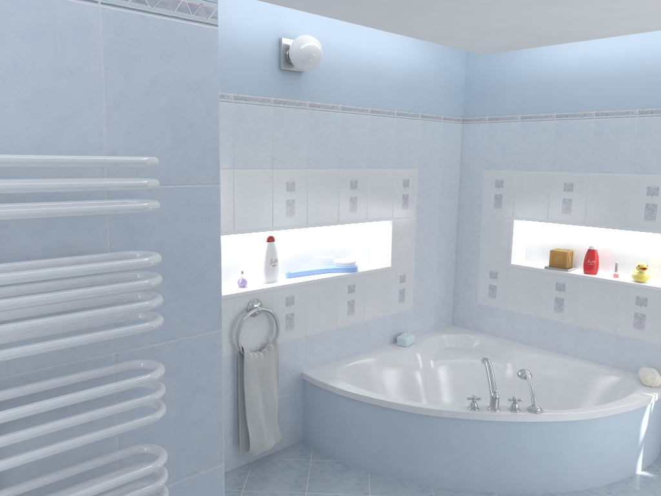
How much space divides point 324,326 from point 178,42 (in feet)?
8.44

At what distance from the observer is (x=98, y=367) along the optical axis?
3.60 feet

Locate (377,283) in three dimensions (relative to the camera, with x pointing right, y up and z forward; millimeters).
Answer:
(314, -240, 3843)

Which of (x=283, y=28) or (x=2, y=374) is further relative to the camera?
(x=283, y=28)

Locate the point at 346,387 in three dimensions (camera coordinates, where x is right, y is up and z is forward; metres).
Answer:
(0.09, -0.79, 3.25)

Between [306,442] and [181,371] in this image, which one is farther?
[306,442]

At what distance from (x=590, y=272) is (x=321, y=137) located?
77.6 inches

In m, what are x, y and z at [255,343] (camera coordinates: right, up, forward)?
(-0.42, -0.54, 3.20)

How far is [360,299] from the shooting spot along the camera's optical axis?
3.75 m

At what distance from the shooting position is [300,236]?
3582 mm

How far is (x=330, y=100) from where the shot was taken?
336 centimetres

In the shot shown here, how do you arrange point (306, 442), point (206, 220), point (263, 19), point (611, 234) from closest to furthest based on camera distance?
point (206, 220) < point (263, 19) < point (306, 442) < point (611, 234)

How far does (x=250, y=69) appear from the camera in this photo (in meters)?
2.96

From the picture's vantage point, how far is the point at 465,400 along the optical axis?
3921 millimetres

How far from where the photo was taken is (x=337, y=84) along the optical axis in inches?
133

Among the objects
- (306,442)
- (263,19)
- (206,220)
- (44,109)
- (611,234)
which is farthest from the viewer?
(611,234)

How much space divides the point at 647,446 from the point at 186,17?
3.38 metres

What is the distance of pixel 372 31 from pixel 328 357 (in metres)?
2.04

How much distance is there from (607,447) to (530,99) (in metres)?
2.22

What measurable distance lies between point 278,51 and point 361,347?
193 centimetres

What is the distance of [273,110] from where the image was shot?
3.09m

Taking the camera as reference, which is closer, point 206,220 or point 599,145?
point 206,220

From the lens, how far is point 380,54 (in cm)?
360
